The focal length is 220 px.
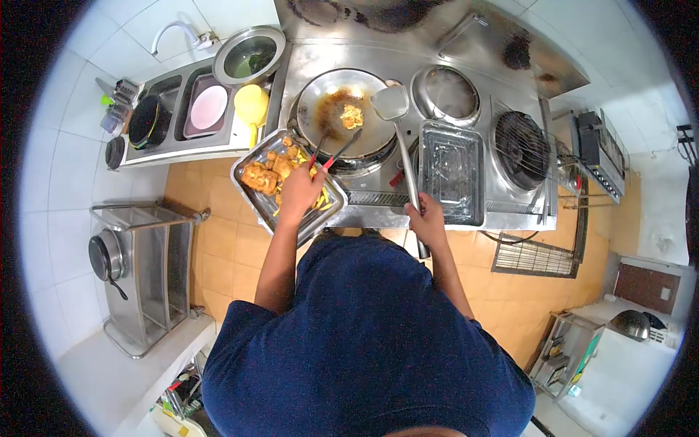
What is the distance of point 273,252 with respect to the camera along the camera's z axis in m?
0.437

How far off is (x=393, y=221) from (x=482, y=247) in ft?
4.083

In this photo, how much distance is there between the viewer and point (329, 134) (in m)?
0.707

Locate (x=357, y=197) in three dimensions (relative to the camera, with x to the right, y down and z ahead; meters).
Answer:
(-0.017, -0.071, 0.769)

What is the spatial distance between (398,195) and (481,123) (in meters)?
0.496

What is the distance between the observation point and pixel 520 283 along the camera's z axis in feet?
5.540

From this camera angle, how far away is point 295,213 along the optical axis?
45.2cm

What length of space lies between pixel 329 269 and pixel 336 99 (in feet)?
1.843

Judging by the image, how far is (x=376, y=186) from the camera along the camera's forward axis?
76.7cm

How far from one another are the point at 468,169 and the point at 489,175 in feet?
0.699

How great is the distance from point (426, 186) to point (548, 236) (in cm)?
187.8

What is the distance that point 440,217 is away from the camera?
0.468m

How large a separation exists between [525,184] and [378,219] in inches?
28.45

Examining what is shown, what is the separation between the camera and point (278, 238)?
44.2 cm

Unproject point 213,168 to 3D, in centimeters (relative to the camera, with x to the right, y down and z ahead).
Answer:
(-102.1, -34.0, 125.8)

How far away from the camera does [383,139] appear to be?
2.382ft

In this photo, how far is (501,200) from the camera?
0.845 metres

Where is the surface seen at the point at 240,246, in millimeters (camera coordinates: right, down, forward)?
(-864, 199, 1402)
